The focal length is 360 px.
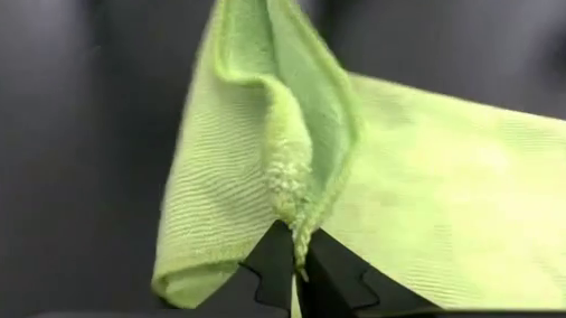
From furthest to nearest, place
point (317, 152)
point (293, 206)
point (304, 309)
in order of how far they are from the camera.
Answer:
1. point (317, 152)
2. point (293, 206)
3. point (304, 309)

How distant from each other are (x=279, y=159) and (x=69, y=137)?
0.11 m

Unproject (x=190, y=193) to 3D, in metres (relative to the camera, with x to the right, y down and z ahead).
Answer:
(-0.033, 0.012, 0.128)

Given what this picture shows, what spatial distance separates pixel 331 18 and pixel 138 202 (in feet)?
0.66

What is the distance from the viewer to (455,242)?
0.564 ft

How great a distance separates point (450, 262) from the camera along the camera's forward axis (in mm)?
165

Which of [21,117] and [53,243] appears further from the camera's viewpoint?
[21,117]

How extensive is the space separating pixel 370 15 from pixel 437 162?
14.6cm

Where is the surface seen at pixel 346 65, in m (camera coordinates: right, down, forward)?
(0.041, -0.061, 0.244)

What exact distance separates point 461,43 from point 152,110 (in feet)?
0.77

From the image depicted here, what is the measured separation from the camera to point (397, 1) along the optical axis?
12.30 inches

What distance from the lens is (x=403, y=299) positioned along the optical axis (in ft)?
0.20

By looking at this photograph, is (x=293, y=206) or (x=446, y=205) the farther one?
(x=446, y=205)

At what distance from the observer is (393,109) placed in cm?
21.8

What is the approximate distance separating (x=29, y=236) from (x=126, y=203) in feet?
0.13

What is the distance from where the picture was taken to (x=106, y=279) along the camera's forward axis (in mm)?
132

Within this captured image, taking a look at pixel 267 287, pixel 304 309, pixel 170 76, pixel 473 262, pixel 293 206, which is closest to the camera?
pixel 267 287

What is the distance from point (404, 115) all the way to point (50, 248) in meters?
0.19

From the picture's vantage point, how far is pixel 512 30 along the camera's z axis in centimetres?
31.4

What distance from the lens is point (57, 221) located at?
143mm

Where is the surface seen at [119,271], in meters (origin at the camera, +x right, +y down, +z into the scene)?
(-0.064, 0.044, 0.135)

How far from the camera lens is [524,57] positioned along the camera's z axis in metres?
0.29

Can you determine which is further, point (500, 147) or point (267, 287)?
point (500, 147)
